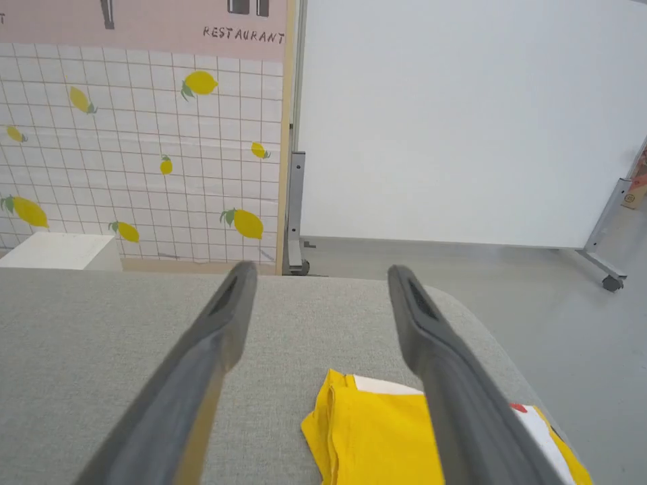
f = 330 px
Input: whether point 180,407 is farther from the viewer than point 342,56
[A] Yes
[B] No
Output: [B]
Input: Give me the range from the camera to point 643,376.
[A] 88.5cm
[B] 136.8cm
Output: [A]
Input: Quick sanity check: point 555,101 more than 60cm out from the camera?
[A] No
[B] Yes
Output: [B]
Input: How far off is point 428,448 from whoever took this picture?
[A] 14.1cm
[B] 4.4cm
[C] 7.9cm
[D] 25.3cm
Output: [D]
